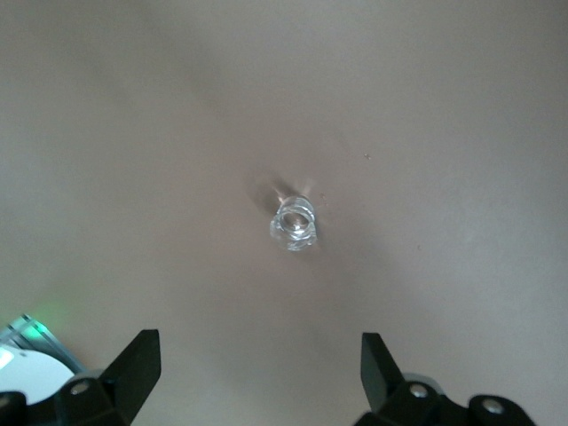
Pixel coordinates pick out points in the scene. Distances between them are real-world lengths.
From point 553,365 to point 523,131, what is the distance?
0.322 meters

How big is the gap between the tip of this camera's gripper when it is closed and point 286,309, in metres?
0.321

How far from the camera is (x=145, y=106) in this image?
405 millimetres

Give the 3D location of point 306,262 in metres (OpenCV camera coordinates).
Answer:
(0.027, 0.062, 0.448)

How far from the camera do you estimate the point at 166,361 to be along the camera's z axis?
1.756 ft

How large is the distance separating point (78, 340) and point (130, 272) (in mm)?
171

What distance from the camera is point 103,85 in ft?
1.321

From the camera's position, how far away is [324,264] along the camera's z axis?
0.446m

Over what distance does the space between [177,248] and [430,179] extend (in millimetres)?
333

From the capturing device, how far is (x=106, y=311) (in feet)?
1.693

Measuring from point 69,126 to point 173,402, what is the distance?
0.452 meters

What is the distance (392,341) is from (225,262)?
0.254 metres

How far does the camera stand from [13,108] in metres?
0.426

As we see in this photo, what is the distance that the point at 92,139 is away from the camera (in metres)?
0.427

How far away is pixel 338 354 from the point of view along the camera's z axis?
1.613 ft

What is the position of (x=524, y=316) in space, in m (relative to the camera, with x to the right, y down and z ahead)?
(0.307, 0.131, 0.437)

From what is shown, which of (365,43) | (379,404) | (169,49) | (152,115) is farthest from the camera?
(152,115)

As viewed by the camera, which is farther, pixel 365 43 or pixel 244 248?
pixel 244 248

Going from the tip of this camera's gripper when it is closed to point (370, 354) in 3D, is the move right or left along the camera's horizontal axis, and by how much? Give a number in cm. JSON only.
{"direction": "right", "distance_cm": 4.3}

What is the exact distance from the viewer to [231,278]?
18.49 inches

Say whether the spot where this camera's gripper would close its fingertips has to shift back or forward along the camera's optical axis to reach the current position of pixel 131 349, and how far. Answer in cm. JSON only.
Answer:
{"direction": "back", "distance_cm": 3.3}

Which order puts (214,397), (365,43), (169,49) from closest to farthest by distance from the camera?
(365,43) < (169,49) < (214,397)

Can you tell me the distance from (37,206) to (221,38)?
0.341 m

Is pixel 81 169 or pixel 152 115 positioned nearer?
pixel 152 115

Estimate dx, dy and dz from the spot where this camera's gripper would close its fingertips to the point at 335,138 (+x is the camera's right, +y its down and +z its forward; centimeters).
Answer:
(6.7, -14.6, 22.7)

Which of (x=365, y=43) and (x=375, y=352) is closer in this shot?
(x=375, y=352)

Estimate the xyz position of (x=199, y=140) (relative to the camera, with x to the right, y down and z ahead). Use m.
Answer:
(-0.104, -0.088, 0.411)
